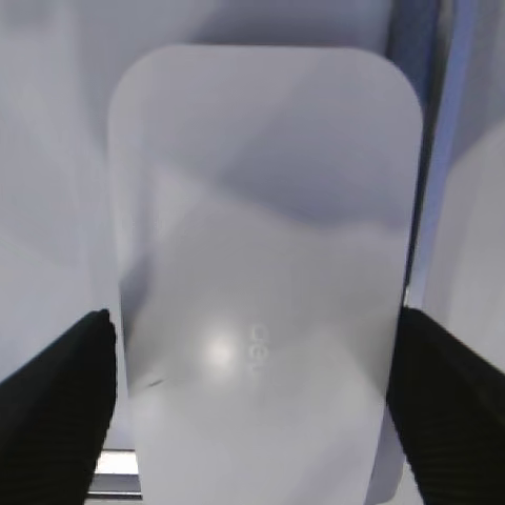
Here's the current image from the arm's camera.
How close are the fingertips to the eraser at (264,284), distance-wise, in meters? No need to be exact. I estimate 0.02 m.
